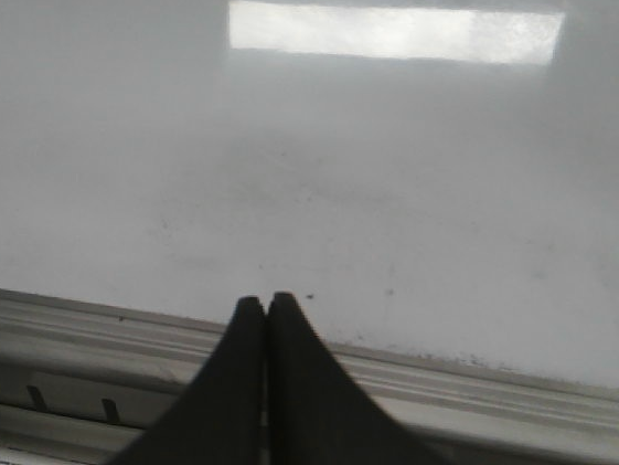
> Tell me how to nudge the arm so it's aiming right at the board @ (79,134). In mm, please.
left by 65, then up by 23
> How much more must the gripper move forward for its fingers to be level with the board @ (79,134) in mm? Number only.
84
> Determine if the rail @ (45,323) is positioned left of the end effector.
yes
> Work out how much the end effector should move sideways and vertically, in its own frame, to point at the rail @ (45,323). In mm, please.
left by 69, then down by 27
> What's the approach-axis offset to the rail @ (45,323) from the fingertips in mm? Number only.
45
